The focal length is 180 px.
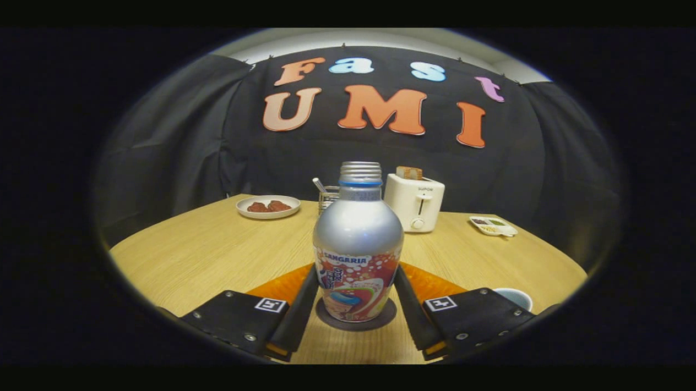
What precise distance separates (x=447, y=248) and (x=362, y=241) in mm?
325

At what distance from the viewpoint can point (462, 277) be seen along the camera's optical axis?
219mm

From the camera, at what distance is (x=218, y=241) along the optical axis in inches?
11.16

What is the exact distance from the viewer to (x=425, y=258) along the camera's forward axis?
0.955 feet

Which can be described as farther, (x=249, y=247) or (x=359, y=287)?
(x=249, y=247)

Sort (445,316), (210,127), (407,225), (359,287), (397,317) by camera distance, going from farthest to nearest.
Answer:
(210,127)
(407,225)
(397,317)
(359,287)
(445,316)

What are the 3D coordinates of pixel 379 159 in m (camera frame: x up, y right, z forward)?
(0.156, 0.119, 0.662)

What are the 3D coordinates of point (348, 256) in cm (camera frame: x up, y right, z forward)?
(-4.0, 0.0, 9.8)

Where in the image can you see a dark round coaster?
[355, 322]

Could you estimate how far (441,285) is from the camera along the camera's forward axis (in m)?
0.089

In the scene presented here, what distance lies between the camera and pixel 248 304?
0.211ft

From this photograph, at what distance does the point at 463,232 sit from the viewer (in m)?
0.412

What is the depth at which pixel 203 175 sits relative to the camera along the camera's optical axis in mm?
686

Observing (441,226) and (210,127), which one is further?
(210,127)

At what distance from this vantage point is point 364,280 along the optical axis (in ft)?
0.337

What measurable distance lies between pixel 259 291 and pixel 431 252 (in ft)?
1.044

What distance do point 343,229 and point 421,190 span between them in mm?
314
